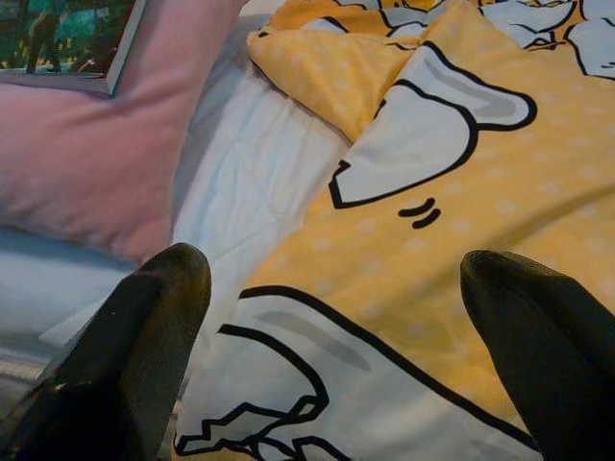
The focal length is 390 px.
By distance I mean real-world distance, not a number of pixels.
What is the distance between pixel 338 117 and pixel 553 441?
29.4 centimetres

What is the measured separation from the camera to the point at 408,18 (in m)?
0.485

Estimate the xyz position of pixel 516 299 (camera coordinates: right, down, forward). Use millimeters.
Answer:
(43, 14, 79)

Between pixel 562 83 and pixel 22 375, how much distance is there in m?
0.476

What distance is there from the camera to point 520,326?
79 mm

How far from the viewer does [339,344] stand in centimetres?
22.2

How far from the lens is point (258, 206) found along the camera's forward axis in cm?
30.1

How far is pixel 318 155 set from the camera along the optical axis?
0.328 metres

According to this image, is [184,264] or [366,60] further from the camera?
[366,60]

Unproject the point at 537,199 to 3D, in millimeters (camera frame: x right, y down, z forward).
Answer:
(139, -18, 232)

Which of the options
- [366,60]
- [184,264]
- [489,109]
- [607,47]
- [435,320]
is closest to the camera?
[184,264]

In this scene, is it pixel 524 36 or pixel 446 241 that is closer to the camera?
pixel 446 241

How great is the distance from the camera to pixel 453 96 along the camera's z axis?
29.1 cm

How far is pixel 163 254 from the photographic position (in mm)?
94

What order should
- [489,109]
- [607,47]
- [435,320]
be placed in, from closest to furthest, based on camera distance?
1. [435,320]
2. [489,109]
3. [607,47]

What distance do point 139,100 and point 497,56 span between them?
27.8cm

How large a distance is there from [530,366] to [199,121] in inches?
13.40

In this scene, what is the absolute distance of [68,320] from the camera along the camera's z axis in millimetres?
273

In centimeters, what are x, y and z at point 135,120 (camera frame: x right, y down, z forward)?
(-11.4, -7.3, 26.1)

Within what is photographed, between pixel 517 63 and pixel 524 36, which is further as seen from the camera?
pixel 524 36

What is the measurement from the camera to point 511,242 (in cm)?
22.7

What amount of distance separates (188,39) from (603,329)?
0.344 m

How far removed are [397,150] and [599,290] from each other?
0.144m
